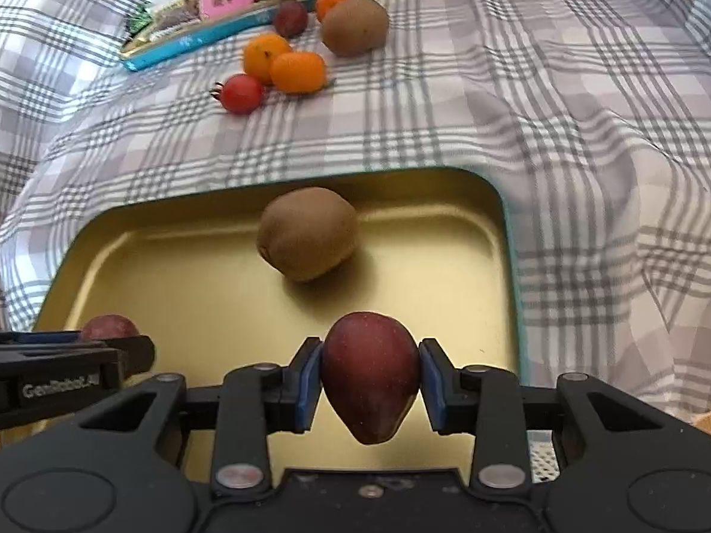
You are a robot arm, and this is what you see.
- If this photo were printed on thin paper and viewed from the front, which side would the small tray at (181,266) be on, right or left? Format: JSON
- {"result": "left"}
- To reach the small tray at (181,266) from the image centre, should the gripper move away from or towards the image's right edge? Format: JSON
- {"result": "away from"}
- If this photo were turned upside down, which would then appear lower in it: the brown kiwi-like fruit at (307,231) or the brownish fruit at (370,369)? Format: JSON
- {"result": "the brown kiwi-like fruit"}
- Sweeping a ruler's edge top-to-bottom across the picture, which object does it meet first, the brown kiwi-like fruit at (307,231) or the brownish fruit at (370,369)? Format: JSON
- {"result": "the brown kiwi-like fruit"}
